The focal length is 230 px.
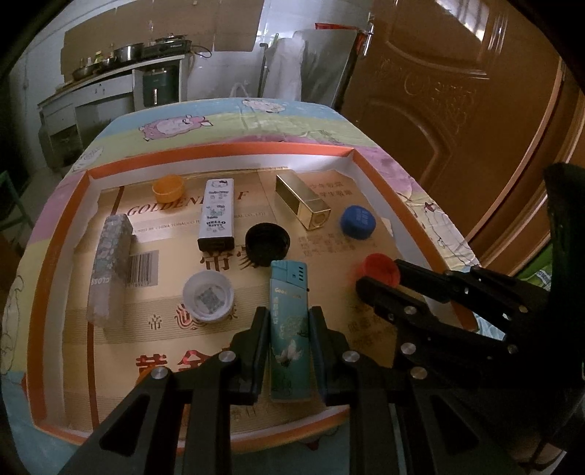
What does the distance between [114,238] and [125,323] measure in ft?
0.19

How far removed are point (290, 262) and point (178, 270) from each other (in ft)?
0.24

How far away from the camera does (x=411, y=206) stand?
24.8 centimetres

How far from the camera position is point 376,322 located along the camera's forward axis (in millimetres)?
142

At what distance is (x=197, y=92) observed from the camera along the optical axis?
1359 mm

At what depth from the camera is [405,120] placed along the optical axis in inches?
22.13

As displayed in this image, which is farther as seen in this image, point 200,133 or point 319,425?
point 200,133

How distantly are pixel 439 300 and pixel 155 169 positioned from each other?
26.8cm

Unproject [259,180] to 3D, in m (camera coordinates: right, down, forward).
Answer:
(-0.030, -0.074, 0.210)

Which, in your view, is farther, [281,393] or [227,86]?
[227,86]

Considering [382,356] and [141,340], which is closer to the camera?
[141,340]

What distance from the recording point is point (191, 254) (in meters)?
0.14

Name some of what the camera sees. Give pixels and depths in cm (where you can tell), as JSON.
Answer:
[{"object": "white lighter", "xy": [216, 214], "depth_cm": 15.4}, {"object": "red cap", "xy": [378, 269], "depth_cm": 15.4}, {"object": "teal lighter", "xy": [289, 311], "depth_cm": 11.7}, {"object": "shallow orange-rimmed tray", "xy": [66, 234]}]

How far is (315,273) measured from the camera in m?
0.16

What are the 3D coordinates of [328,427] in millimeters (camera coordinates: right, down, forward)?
(16, 73, 74)

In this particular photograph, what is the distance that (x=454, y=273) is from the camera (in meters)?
0.12

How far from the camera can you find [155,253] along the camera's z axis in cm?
13.9

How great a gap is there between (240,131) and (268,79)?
1.17 meters
